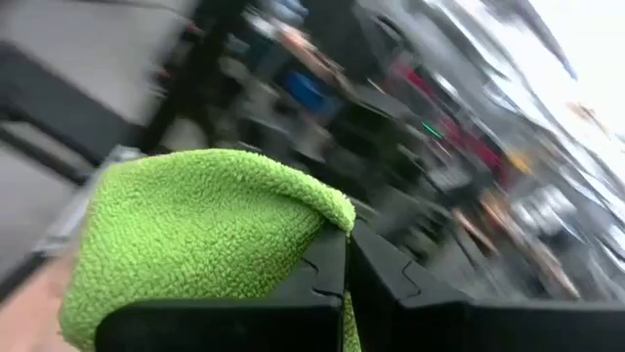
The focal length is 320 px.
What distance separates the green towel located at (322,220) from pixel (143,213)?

5.6 cm

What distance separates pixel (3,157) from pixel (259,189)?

48.2 cm

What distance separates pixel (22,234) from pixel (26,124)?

17.4 cm

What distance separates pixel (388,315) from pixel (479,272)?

390.0 cm

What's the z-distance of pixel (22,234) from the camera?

35.5 cm

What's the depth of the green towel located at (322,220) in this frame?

10.1 cm

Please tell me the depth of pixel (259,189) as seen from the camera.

10.1 cm

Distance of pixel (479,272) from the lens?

339.4 cm

